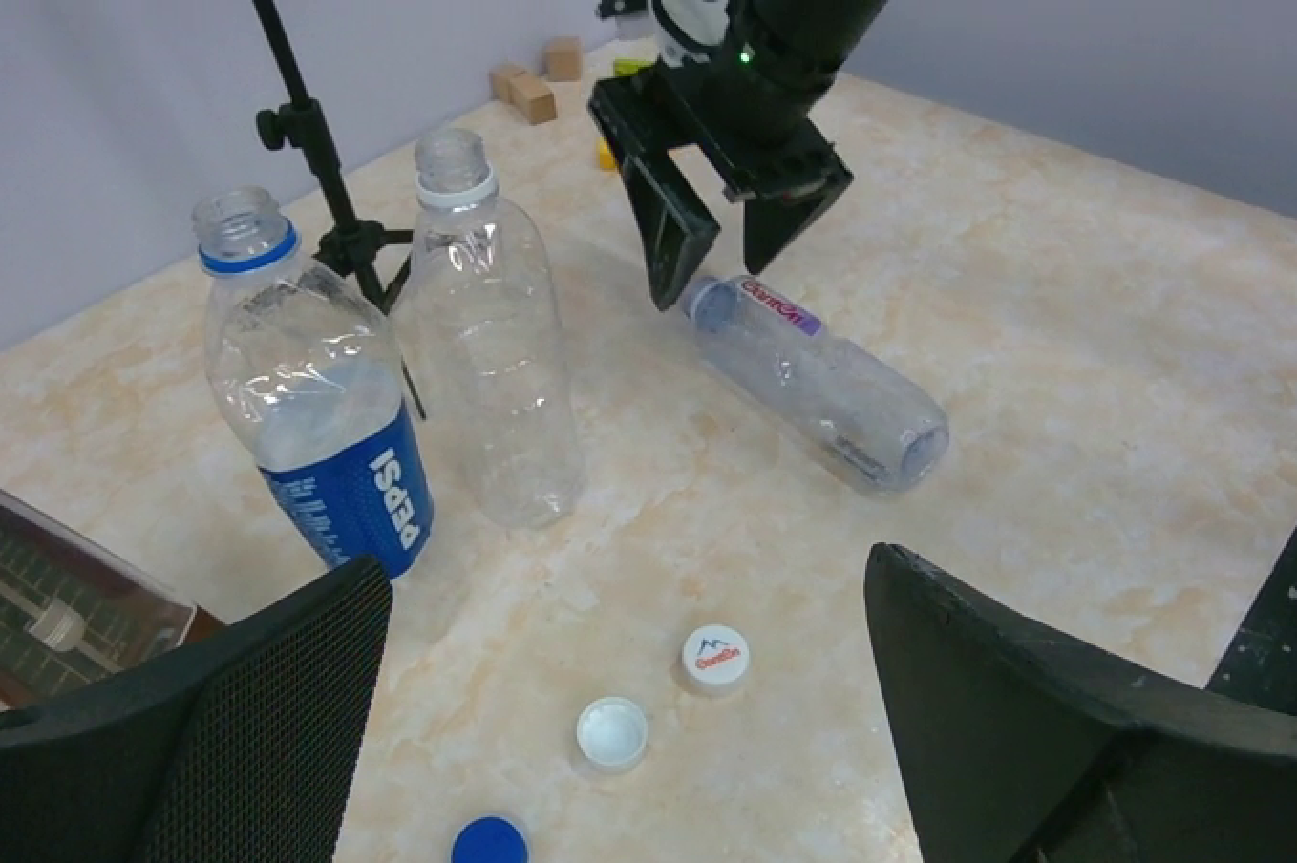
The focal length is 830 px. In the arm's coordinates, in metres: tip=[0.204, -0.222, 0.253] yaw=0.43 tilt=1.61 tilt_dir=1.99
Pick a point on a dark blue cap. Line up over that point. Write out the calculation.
Dark blue cap: at (488, 848)
Going straight down, the gripper lands: below the image
Gap right in the image ≈ -0.075 m
Gap up in the image ≈ 0.023 m
Image right, in the arm's axes = (cos(yaw), sin(yaw)) = (cos(0.43), sin(0.43)) = (0.909, 0.417)
Image up, in the arm's axes = (-sin(yaw), cos(yaw)) = (-0.417, 0.909)
Move = gap right × image right + gap up × image up = -0.075 × (0.909, 0.417) + 0.023 × (-0.417, 0.909) = (-0.078, -0.010) m
Target = tip + move = (0.204, -0.222) + (-0.078, -0.010) = (0.126, -0.232) m
Length of the move = √((-0.078)² + (-0.010)²) = 0.079 m
Lined up before the move (within 0.02 m)? 0.079 ≥ 0.02, so no
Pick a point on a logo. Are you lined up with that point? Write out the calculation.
Logo: at (386, 468)
Going straight down, the gripper lands: below the image
Gap right in the image ≈ -0.105 m
Gap up in the image ≈ 0.132 m
Image right, in the arm's axes = (cos(yaw), sin(yaw)) = (cos(0.43), sin(0.43)) = (0.909, 0.417)
Image up, in the arm's axes = (-sin(yaw), cos(yaw)) = (-0.417, 0.909)
Move = gap right × image right + gap up × image up = -0.105 × (0.909, 0.417) + 0.132 × (-0.417, 0.909) = (-0.150, 0.076) m
Target = tip + move = (0.204, -0.222) + (-0.150, 0.076) = (0.054, -0.146) m
Length of the move = √((-0.150)² + 0.076²) = 0.168 m
Lined up (within 0.02 m)? 0.168 ≥ 0.02, so no
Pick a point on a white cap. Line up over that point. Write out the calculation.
White cap: at (713, 648)
Going straight down, the gripper lands: below the image
Gap right in the image ≈ 0.023 m
Gap up in the image ≈ 0.109 m
Image right, in the arm's axes = (cos(yaw), sin(yaw)) = (cos(0.43), sin(0.43)) = (0.909, 0.417)
Image up, in the arm's axes = (-sin(yaw), cos(yaw)) = (-0.417, 0.909)
Move = gap right × image right + gap up × image up = 0.023 × (0.909, 0.417) + 0.109 × (-0.417, 0.909) = (-0.025, 0.109) m
Target = tip + move = (0.204, -0.222) + (-0.025, 0.109) = (0.179, -0.113) m
Length of the move = √((-0.025)² + 0.109²) = 0.112 m
Lined up before the move (within 0.02 m)? 0.112 ≥ 0.02, so no
